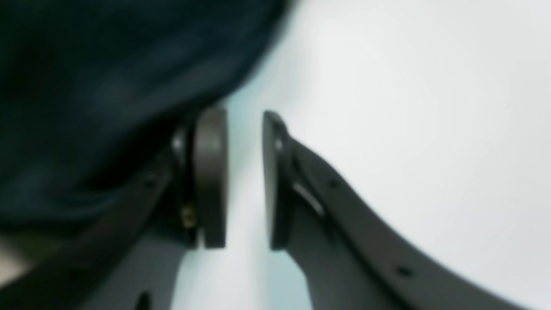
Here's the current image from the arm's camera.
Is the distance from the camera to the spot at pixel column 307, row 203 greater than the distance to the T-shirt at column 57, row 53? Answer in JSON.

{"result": false}

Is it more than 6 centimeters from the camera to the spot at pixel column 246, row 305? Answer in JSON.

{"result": true}

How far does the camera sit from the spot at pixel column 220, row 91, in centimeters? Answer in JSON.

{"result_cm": 15.4}

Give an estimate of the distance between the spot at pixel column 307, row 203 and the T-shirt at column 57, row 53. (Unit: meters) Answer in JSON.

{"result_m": 0.149}

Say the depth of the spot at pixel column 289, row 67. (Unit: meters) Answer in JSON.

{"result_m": 0.157}

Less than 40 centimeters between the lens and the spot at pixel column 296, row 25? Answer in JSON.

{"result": true}

